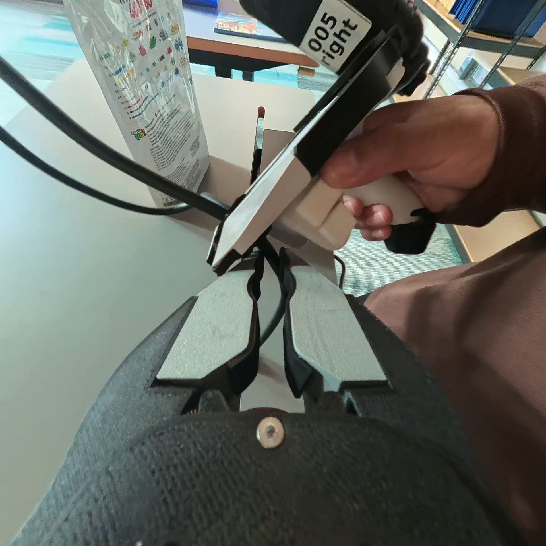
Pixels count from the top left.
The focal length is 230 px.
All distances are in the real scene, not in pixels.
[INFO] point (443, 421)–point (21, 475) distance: 42 cm
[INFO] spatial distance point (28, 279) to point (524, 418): 60 cm
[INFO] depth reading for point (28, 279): 36 cm
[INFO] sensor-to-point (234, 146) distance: 59 cm
